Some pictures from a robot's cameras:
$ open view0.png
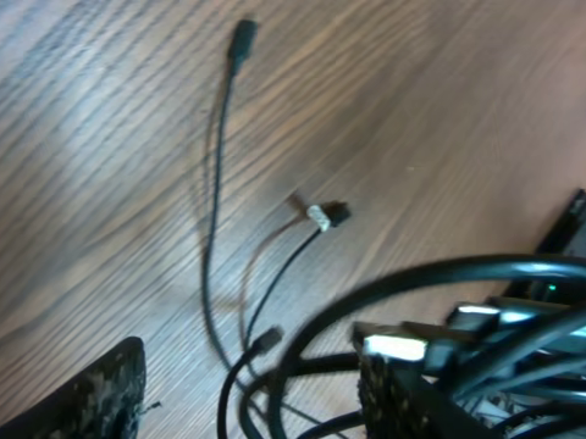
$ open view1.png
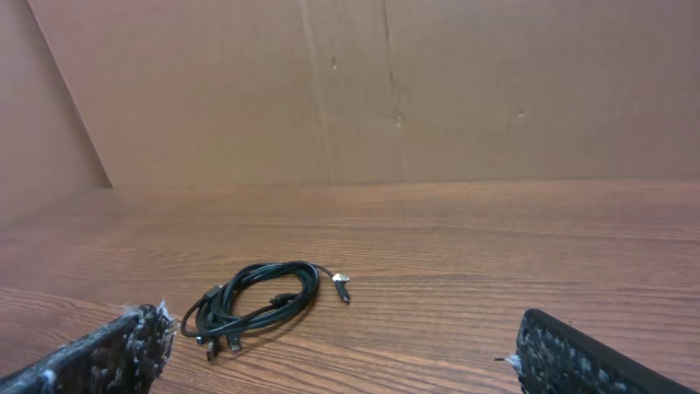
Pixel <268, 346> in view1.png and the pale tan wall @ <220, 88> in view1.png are 21.2 inches apart.
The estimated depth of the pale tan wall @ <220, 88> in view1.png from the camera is 27.8 inches.
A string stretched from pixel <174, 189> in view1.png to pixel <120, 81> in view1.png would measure 10.5 inches.
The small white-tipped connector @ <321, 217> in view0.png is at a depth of 12.0 inches.
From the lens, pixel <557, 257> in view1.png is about 15.4 inches away.
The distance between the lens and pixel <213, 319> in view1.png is 14.8 inches.
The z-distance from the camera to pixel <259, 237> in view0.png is 11.1 inches.
